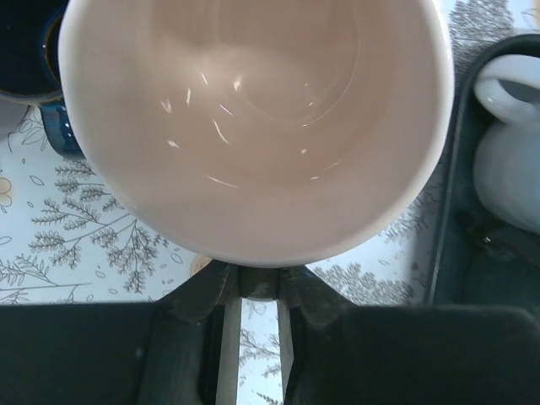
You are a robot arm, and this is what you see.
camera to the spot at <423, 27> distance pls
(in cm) 8.7 centimetres
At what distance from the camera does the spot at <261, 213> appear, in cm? 11.3 centimetres
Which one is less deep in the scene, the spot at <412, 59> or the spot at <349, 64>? the spot at <412, 59>
